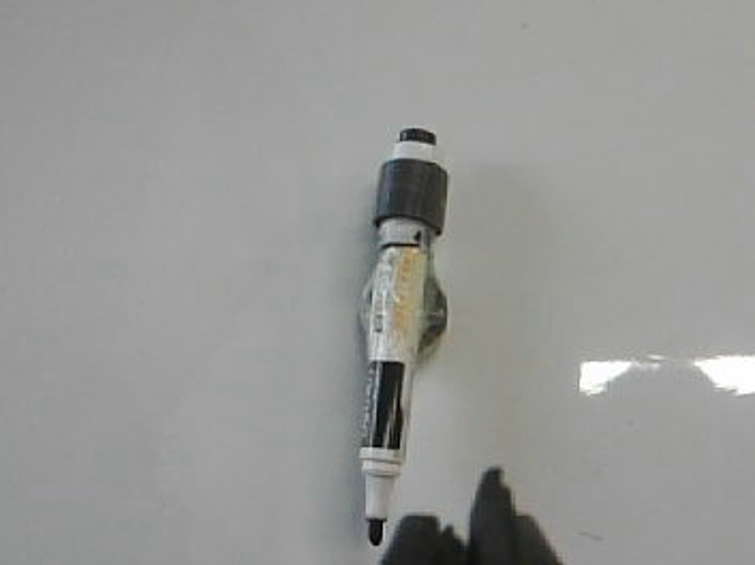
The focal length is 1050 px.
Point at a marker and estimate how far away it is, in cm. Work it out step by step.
Pixel: (407, 302)
Opposite edges: (401, 470), (407, 129)
Size in the image = sqrt((407 - 401)**2 + (470 - 129)**2) = 341 px
Physical size ~ 11.3 cm
Distance = focal length * physical size / size in the image = 1050 * 11.3 / 341 = 34.8 cm
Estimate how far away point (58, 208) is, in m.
0.38
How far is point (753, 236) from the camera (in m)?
0.36
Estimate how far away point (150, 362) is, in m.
0.37
